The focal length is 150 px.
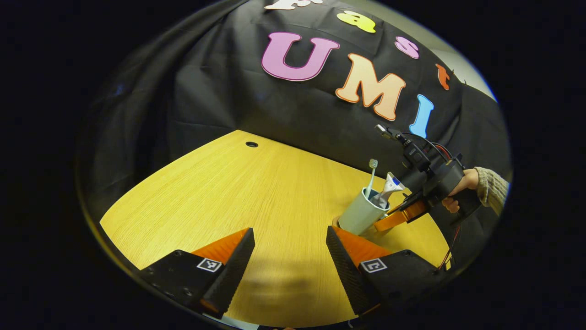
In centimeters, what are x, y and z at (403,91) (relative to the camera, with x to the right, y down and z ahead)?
(57.6, -45.7, 50.0)

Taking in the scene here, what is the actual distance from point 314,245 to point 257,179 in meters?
0.235

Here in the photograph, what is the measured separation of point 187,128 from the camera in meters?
0.546

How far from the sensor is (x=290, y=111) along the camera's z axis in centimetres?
60.4

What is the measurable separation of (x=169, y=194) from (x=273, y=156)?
15.27 inches

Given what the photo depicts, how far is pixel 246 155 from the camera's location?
18.95 inches

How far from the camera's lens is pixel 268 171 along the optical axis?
43.8 cm

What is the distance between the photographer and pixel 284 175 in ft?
1.471

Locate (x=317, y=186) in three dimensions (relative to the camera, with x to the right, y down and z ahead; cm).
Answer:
(7.5, 6.5, 45.9)

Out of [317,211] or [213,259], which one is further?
[317,211]

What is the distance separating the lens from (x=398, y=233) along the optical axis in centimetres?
34.3

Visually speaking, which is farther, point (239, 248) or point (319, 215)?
point (319, 215)

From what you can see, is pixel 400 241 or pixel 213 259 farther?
pixel 400 241

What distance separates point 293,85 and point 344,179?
0.502m

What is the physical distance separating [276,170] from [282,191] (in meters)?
0.109

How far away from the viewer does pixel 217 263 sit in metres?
0.066

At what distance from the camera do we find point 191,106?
49.7 centimetres
